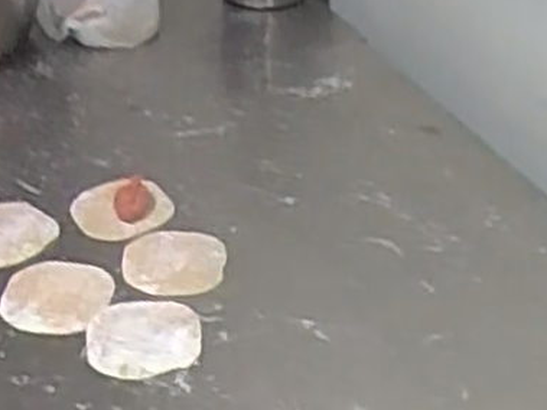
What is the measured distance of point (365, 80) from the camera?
1.079m

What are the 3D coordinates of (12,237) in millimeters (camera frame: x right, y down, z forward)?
(-222, 27, 875)

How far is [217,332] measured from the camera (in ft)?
2.506

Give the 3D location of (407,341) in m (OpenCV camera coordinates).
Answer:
(0.100, 0.101, 0.759)

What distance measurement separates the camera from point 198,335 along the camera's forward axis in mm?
765

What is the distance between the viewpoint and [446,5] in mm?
1024

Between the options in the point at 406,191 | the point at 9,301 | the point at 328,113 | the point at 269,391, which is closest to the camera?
the point at 269,391

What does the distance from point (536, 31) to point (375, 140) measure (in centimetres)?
19.2

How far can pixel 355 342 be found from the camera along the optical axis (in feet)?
2.497

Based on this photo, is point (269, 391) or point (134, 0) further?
point (134, 0)

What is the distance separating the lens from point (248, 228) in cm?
88.7

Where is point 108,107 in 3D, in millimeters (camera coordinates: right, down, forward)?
(-172, -102, 1071)

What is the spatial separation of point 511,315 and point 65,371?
33.1cm

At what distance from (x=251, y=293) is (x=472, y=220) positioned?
202 millimetres

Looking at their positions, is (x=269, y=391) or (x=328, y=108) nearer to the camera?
(x=269, y=391)

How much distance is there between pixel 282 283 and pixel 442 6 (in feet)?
1.239

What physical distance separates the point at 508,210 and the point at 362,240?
139 mm

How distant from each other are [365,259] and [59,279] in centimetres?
24.5

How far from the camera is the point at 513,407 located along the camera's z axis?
699 millimetres

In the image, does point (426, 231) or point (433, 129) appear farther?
point (433, 129)

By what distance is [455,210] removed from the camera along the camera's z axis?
88.1cm

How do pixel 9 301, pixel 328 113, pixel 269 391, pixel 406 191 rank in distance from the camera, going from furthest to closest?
pixel 328 113 > pixel 406 191 > pixel 9 301 > pixel 269 391

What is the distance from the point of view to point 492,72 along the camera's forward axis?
3.660 ft
